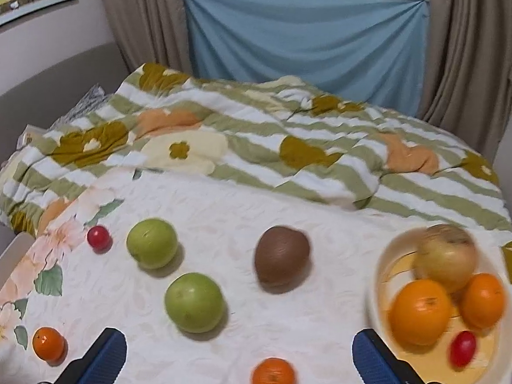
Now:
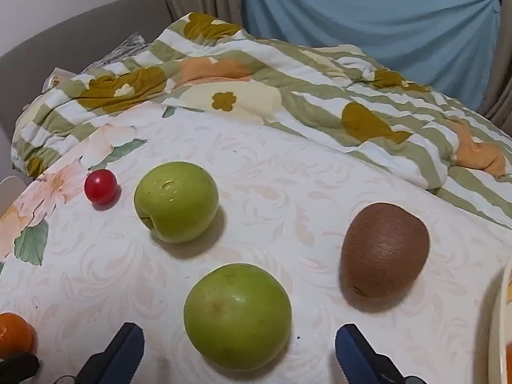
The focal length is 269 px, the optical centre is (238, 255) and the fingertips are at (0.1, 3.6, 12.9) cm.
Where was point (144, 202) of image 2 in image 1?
[133, 245]
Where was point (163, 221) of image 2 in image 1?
[146, 255]
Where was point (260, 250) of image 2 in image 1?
[207, 267]
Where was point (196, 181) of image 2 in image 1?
[163, 229]
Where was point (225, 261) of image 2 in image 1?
[184, 272]
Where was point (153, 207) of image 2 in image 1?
[139, 248]
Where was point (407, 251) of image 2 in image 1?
[290, 253]
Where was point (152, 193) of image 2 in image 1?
[137, 240]
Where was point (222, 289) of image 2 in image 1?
[182, 284]
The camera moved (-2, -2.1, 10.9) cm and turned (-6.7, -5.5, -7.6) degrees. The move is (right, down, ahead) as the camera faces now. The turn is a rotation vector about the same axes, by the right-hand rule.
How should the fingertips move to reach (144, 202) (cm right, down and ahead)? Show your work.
In image 1: (133, 245)
Lens distortion: too large to triangulate
Depth ~ 15.6 cm
Right of the camera ~ -5.8 cm
Down from the camera ~ -3.3 cm
From the fingertips = (right, down, depth) - fingertips = (-5.8, -3.3, 15.6) - (0.1, 3.6, 12.9) = (-5.9, -6.9, 2.7) cm
Between the fingers? no
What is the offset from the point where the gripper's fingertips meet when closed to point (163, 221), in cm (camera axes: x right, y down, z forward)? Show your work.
In image 1: (146, 255)
Lens distortion: too large to triangulate
Depth ~ 15.4 cm
Right of the camera ~ -4.4 cm
Down from the camera ~ -2.1 cm
From the fingertips = (right, down, depth) - fingertips = (-4.4, -2.1, 15.4) - (0.1, 3.6, 12.9) = (-4.5, -5.7, 2.5) cm
Between the fingers? no
